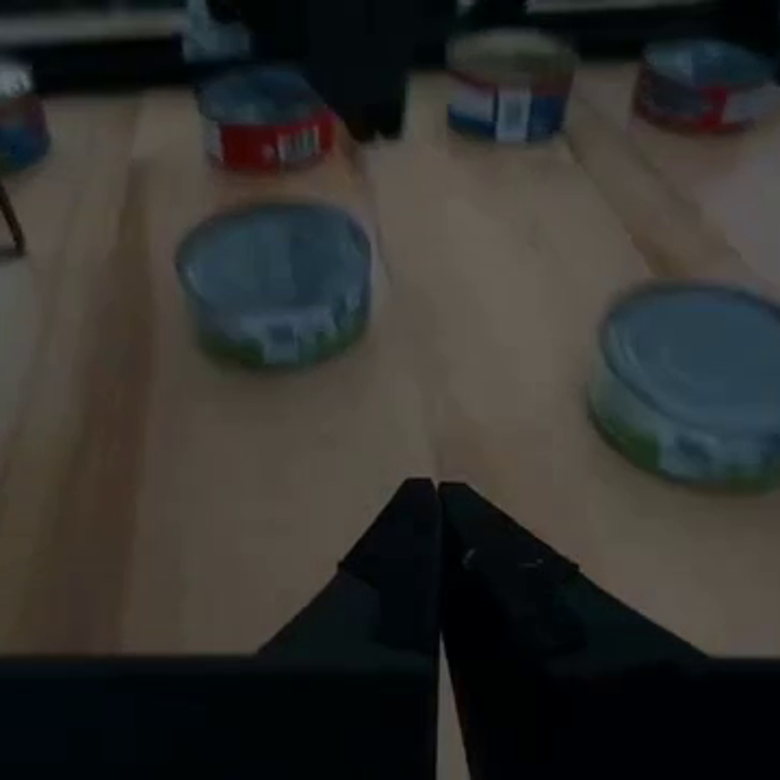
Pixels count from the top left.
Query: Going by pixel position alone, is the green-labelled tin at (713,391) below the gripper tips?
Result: no
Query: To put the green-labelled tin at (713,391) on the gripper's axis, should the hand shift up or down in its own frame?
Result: down
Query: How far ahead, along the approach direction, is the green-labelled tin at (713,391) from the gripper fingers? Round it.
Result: 5 inches
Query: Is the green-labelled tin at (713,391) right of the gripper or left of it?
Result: right
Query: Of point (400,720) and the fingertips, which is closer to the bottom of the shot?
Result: point (400,720)
